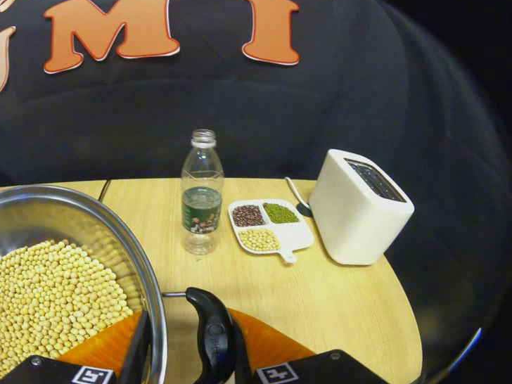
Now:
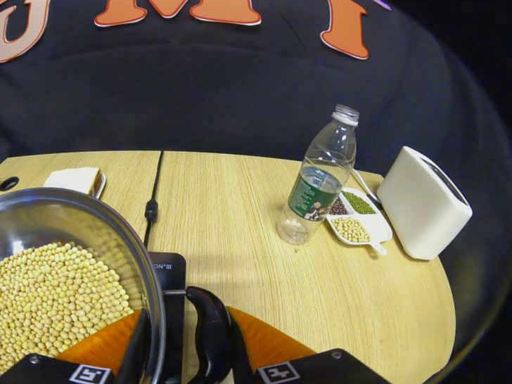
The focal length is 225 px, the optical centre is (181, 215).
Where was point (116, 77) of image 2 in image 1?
[68, 118]
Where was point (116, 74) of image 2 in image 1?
[67, 116]
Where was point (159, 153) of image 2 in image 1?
[105, 182]
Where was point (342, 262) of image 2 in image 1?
[245, 271]
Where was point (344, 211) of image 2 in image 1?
[261, 222]
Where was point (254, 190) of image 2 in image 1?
[174, 209]
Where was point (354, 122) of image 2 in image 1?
[208, 144]
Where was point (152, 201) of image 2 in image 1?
hidden
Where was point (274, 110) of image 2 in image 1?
hidden
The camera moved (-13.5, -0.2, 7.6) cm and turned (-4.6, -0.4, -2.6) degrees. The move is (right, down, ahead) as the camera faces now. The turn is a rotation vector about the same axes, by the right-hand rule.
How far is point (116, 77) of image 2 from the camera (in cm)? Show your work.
In image 1: (68, 118)
Lens distortion: too large to triangulate
Estimated depth ≈ 37.3 cm
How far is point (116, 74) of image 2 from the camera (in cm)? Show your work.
In image 1: (67, 116)
Lens distortion: too large to triangulate
Estimated depth ≈ 37.0 cm
